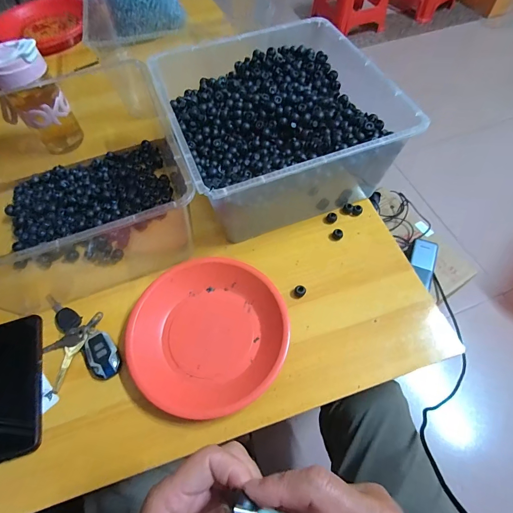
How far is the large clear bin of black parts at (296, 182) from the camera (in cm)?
51.5
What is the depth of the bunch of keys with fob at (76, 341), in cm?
42.5
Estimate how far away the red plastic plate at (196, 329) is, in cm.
42.4
